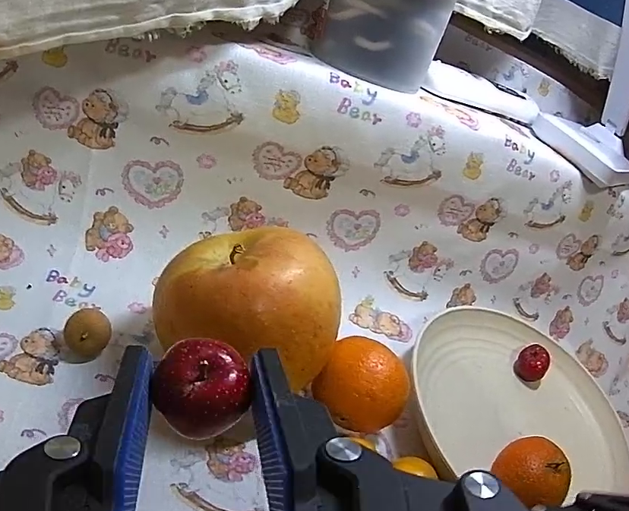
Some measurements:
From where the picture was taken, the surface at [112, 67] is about 21.7 cm away.
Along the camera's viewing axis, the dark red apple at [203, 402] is 10.4 cm out.
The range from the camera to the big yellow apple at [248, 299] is 17.7 cm.
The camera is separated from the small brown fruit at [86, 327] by 20.2 cm.
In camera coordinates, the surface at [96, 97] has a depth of 22.4 cm.
